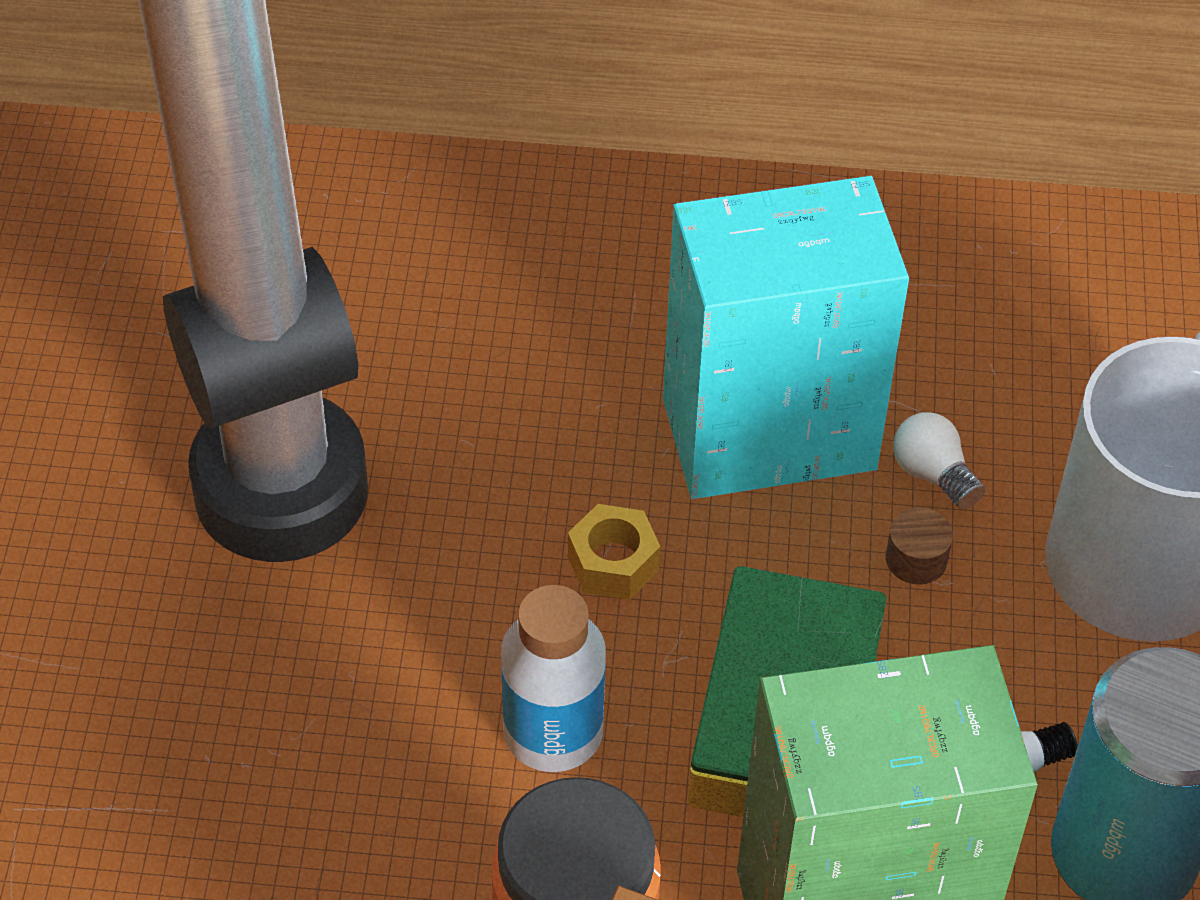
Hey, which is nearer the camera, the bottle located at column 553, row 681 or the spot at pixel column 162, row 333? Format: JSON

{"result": "bottle located at column 553, row 681"}

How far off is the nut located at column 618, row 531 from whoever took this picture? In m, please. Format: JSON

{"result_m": 1.27}

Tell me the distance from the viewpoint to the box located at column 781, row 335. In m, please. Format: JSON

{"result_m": 1.20}

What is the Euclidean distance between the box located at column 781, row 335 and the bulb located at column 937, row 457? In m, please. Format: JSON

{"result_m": 0.12}

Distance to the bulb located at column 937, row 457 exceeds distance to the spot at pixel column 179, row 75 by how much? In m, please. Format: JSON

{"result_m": 0.22}

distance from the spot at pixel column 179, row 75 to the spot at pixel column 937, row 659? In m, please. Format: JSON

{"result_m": 0.38}

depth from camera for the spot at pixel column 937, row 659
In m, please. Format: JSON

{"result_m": 1.05}

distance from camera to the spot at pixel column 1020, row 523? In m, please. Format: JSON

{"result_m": 1.29}

